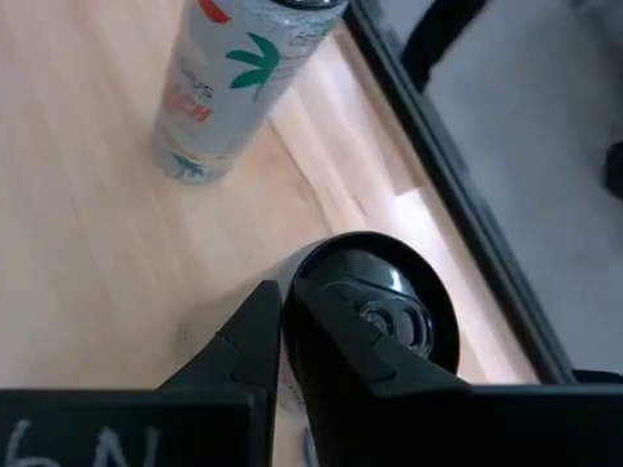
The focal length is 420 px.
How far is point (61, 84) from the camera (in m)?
0.26
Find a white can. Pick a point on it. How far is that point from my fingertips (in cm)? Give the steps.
Where the fingertips would meet: pixel (293, 302), depth ≈ 10.9 cm
White can: pixel (248, 40), depth ≈ 14.7 cm
Ahead = object depth - fingertip depth = 14.7 - 10.9 = 3.8 cm
Right of the fingertips ≈ -1.2 cm
Down from the fingertips ≈ -8.5 cm
Straight-line distance = √(ahead² + right² + down²) = √(3.8² + (-1.2)² + (-8.5)²) = 9.4 cm
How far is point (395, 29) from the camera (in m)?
0.43
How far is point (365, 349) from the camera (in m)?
0.07
